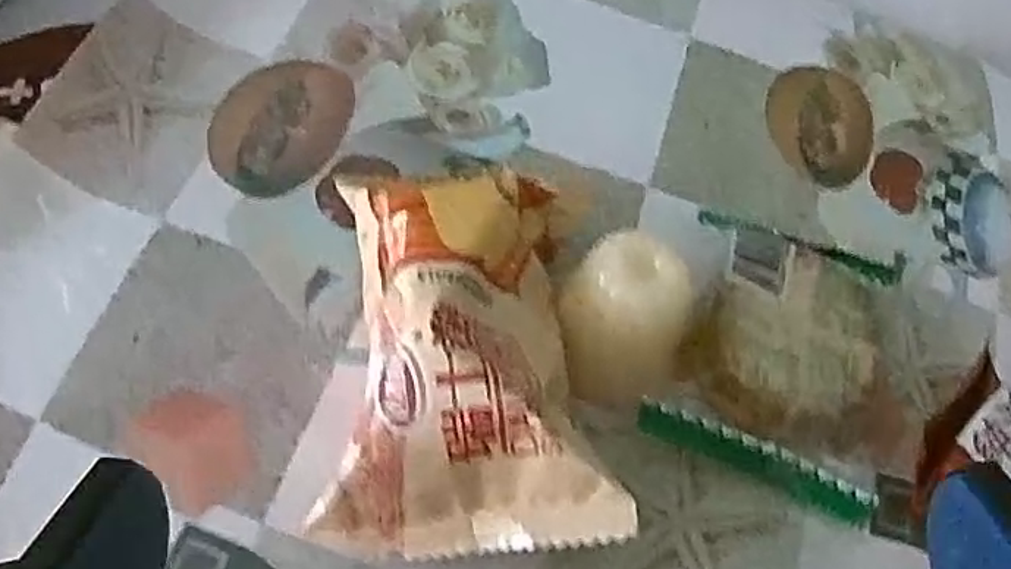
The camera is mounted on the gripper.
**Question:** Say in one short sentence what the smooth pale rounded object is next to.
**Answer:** It is between the orange and cream packet and the clear package with green edges.

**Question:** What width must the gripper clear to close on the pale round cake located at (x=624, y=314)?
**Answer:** 3.2 cm

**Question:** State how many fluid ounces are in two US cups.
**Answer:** 16 fluid ounces

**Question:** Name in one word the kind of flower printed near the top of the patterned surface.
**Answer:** Rose

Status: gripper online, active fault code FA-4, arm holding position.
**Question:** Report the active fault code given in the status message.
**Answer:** FA-4

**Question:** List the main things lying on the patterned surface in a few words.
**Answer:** snack packet, pale rounded object, clear package with green edges

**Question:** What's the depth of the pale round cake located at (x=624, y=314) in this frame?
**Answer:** 20.6 cm

